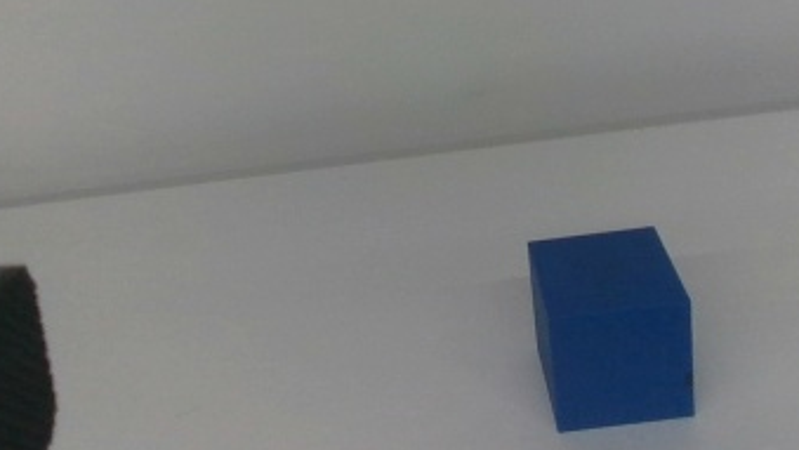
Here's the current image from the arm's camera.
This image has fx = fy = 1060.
Looking at this frame, how far are the fingertips from the blue cube? Roughly is fine.
Answer:
27 centimetres
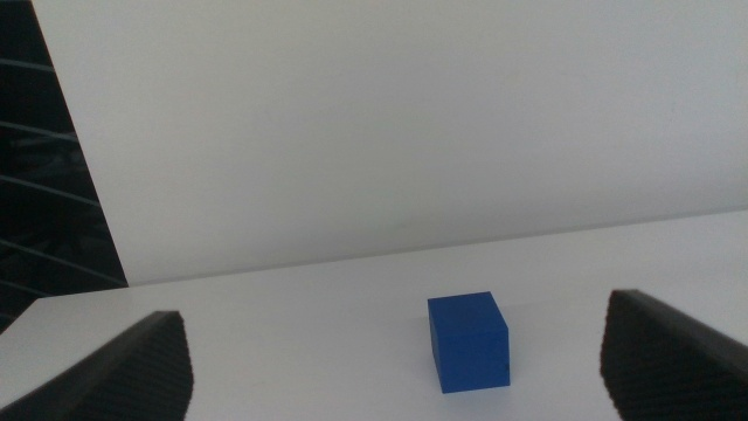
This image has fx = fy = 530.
Looking at this frame, how far are the fingertips from the blue cube? Roughly is fine.
Answer:
27 centimetres
